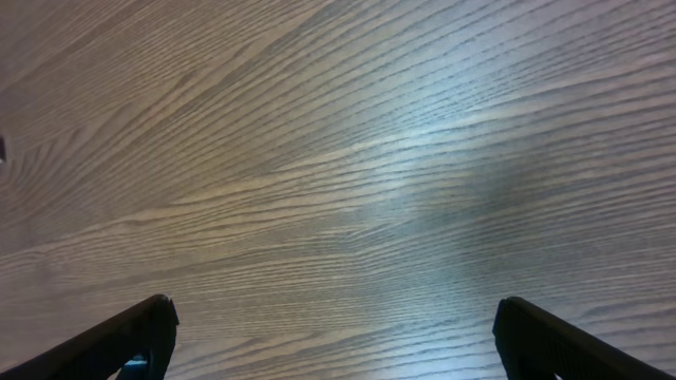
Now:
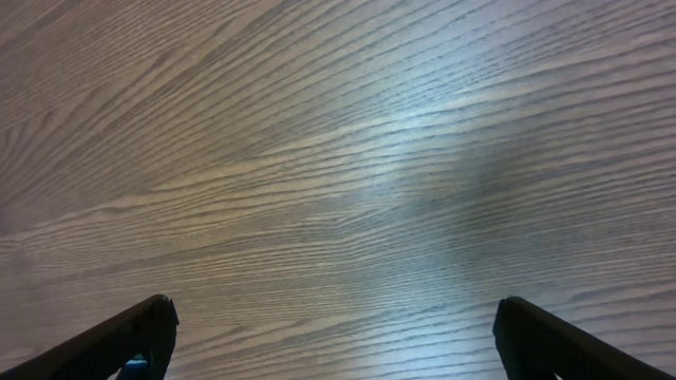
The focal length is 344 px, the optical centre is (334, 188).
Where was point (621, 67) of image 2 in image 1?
[628, 85]
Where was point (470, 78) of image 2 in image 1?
[480, 97]
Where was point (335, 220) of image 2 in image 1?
[349, 233]
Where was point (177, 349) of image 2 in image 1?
[192, 360]
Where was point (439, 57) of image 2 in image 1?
[450, 77]
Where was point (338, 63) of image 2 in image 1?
[352, 83]
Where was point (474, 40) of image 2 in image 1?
[484, 61]
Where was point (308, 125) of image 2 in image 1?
[324, 141]
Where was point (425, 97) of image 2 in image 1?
[436, 115]
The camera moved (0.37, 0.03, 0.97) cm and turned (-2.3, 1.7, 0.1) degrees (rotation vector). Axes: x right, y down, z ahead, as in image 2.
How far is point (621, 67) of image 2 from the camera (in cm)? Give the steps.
Match in image 1: (628, 85)
Lens distortion: small
With the camera's turn undone = (628, 85) rotated by (2.3, -1.7, -0.1) degrees = (614, 72)
Parallax in x = 614 − 621 = -7 px, too small to triangulate
Estimated depth ≈ 21.7 cm
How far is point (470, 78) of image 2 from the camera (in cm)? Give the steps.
Match in image 1: (480, 97)
Lens distortion: small
With the camera's turn undone = (480, 97) rotated by (2.3, -1.7, -0.1) degrees = (470, 83)
Parallax in y = 83 − 78 = 5 px, too small to triangulate
Estimated depth ≈ 24.7 cm
